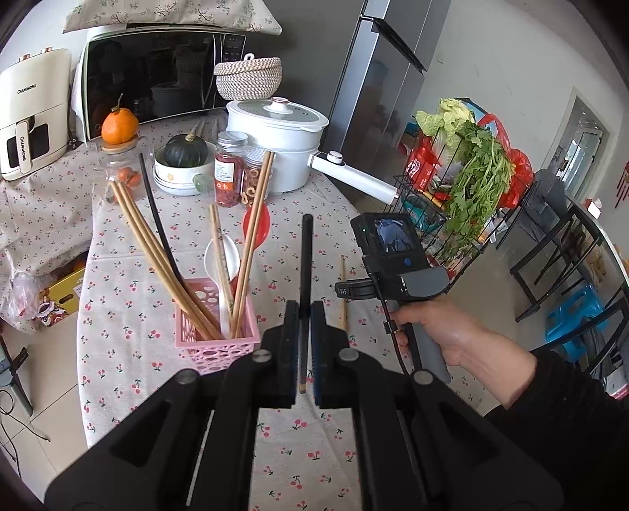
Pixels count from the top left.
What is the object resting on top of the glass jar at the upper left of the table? It is a small orange pumpkin, which appears to be decorative.
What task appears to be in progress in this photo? A hand-held gripper appears to be handling chopsticks near a pink basket that holds utensils.
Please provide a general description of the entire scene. The photo shows a kitchen area with a table covered by a patterned cloth, on which there are a pink basket of utensils, jars, a white pot and a wire basket of leafy greens. A microwave and a refrigerator stand behind the table, and chairs are visible to the right. A black gripper extends from the bottom of the view, and a person's hand holds a device with a small screen at the right.
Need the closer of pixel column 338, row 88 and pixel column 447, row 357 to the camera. pixel column 447, row 357
